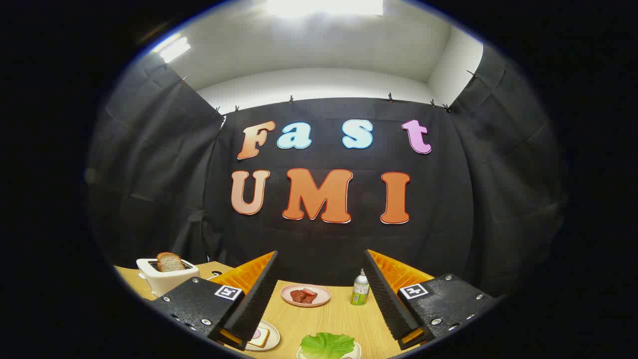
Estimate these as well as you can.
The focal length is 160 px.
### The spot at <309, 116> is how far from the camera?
Approx. 44.1 inches

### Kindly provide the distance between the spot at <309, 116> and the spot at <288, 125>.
Approx. 6.7 inches

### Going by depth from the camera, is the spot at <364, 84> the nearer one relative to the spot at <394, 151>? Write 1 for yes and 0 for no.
0

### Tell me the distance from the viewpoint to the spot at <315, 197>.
Approx. 34.5 inches

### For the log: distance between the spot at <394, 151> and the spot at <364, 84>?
Approx. 48.6 inches

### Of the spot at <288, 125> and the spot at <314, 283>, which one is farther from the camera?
The spot at <288, 125>

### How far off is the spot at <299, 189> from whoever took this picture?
Approx. 35.7 inches

